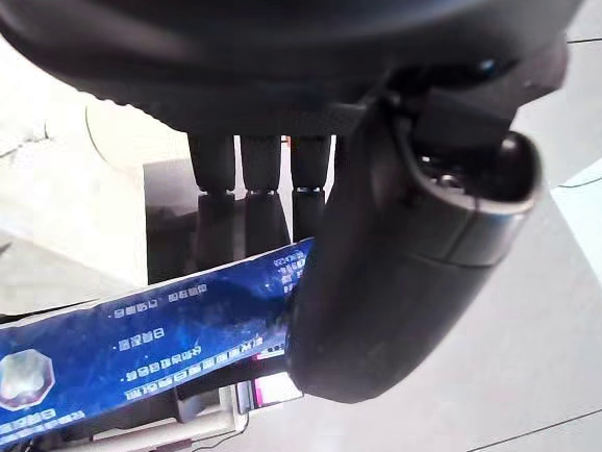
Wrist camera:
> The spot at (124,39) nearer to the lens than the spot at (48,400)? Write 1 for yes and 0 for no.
1
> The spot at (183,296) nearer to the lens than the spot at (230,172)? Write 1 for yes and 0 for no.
1
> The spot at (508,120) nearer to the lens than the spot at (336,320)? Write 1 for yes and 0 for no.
1
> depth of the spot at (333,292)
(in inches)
around 2.5 inches
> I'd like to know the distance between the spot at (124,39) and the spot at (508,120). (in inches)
around 2.2 inches
